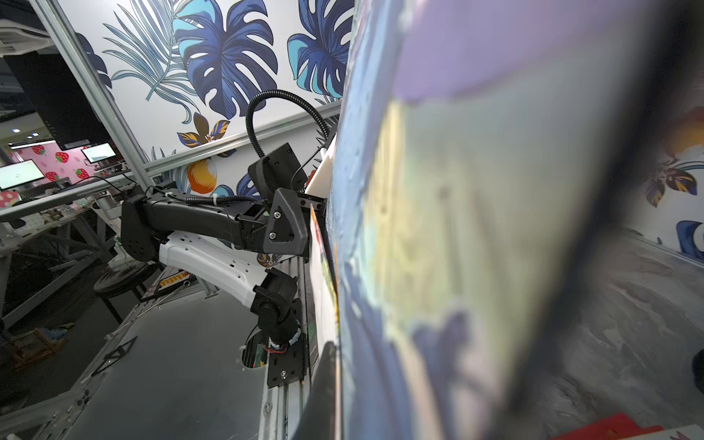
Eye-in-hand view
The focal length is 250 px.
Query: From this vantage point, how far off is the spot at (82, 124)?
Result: About 26.0 inches.
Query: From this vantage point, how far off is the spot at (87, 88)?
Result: About 21.3 inches.
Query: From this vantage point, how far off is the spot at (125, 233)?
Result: About 16.9 inches.
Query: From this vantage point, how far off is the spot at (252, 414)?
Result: About 16.8 inches.
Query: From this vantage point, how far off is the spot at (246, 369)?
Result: About 19.9 inches.
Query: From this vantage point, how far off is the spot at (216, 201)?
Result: About 15.9 inches.
